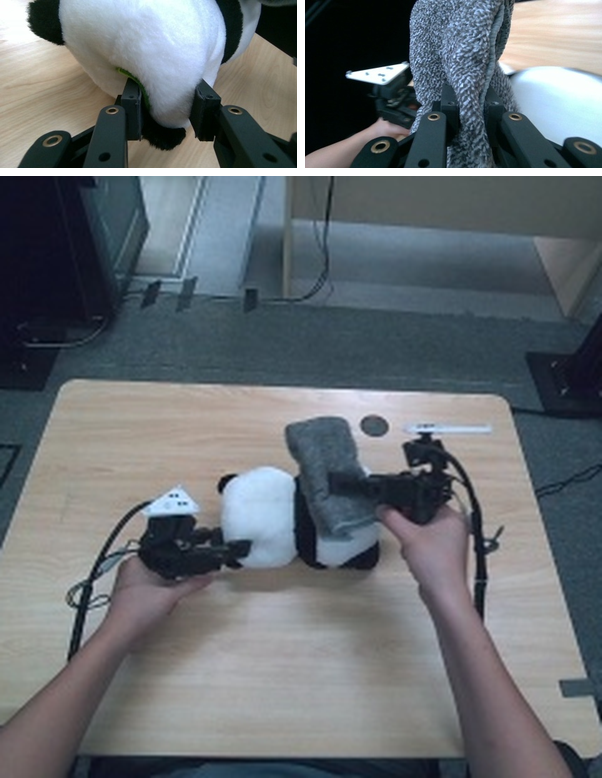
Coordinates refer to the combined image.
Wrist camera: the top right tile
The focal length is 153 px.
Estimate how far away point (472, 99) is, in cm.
7.6
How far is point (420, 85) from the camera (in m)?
0.11
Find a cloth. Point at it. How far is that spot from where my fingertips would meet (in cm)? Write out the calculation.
Where the fingertips would meet: at (465, 92), depth: about 11.2 cm
Cloth: at (459, 52), depth: about 8.1 cm
Forward = object depth - fingertip depth = 8.1 - 11.2 = -3.1 cm
Right of the fingertips: about -0.5 cm
Down from the fingertips: about -2.3 cm
Straight-line distance = sqrt(forward^2 + right^2 + down^2) = sqrt((-3.1)^2 + (-0.5)^2 + (-2.3)^2) = 3.9 cm
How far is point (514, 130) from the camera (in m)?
0.06
